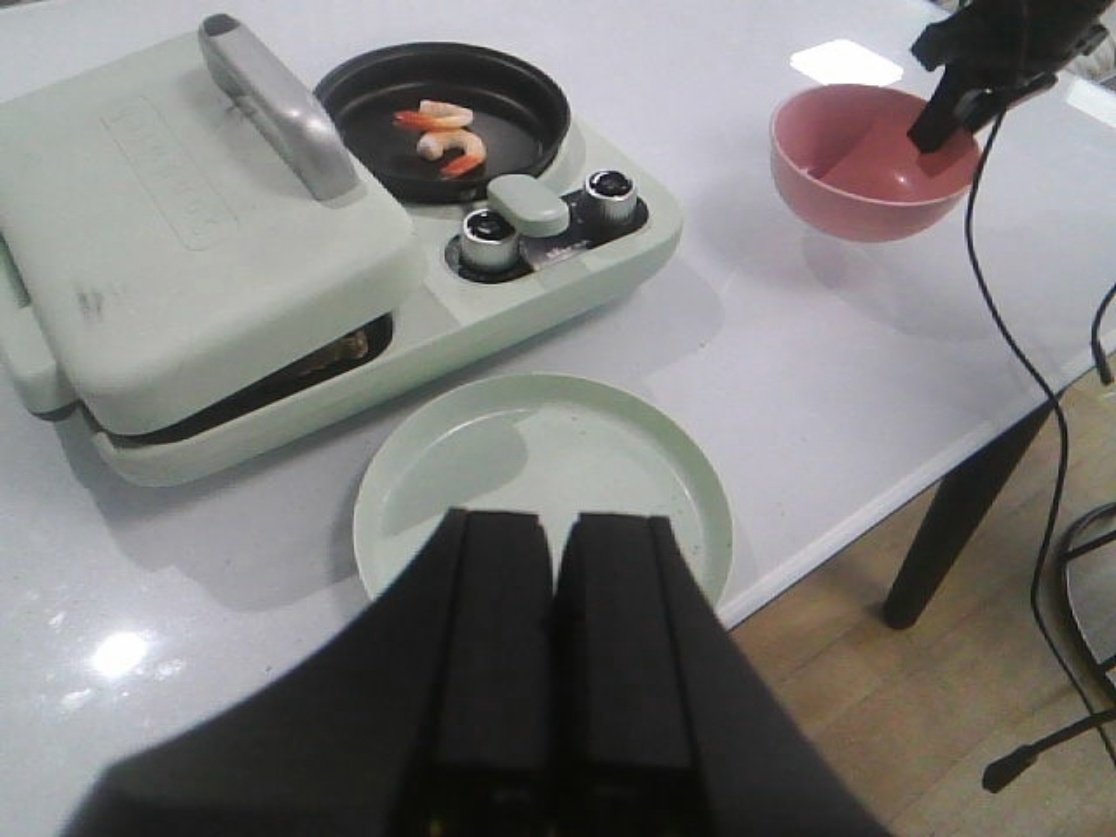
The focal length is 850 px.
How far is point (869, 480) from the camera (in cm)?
47.4
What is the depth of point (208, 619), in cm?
39.6
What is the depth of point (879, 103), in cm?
58.8
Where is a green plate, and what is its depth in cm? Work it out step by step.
Pixel: (548, 445)
Edge pixels: (362, 486), (723, 490)
Span in the image = √((723 − 362)² + (490 − 486)²) = 361 px
Actual span ≈ 18.3 cm
Depth = focal length × actual span / span in the image = 850 × 18.3 / 361 = 43.1 cm
